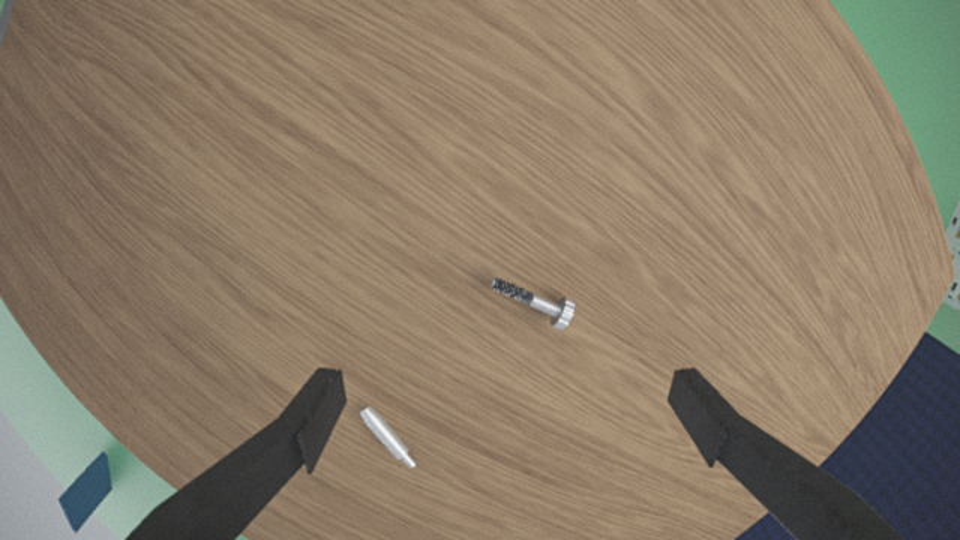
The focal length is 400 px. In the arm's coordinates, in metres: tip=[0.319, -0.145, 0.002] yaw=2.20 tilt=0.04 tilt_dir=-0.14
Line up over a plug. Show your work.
Plug: at (386, 435)
Going straight down, the gripper lands at: (507, 312)
Error right in the picture ~ -0.061 m
Error up in the picture ~ -0.072 m
Picture right, in the arm's axes = (cos(yaw), sin(yaw)) = (cos(2.20), sin(2.20)) = (-0.589, 0.808)
Picture up, in the arm's axes = (-sin(yaw), cos(yaw)) = (-0.808, -0.589)
Move = error right * picture right + error up * picture up = -0.061 * (-0.589, 0.808) + (-0.072) * (-0.808, -0.589) = (0.094, -0.007) m
Target = tip + move = (0.319, -0.145) + (0.094, -0.007) = (0.413, -0.152) m
Distance to move = sqrt(0.094**2 + (-0.007)**2) = 0.094 m
Already lined up (within 0.02 m)? 0.094 >= 0.02, so no
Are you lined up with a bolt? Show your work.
Bolt: at (534, 300)
Going straight down, the gripper lands at: (507, 312)
Error right in the picture ~ 0.011 m
Error up in the picture ~ 0.010 m
Picture right, in the arm's axes = (cos(yaw), sin(yaw)) = (cos(2.20), sin(2.20)) = (-0.589, 0.808)
Picture up, in the arm's axes = (-sin(yaw), cos(yaw)) = (-0.808, -0.589)
Move = error right * picture right + error up * picture up = 0.011 * (-0.589, 0.808) + 0.010 * (-0.808, -0.589) = (-0.015, 0.003) m
Target = tip + move = (0.319, -0.145) + (-0.015, 0.003) = (0.304, -0.142) m
Distance to move = sqrt((-0.015)**2 + 0.003**2) = 0.015 m
Lined up (within 0.02 m)? 0.015 < 0.02, so yes
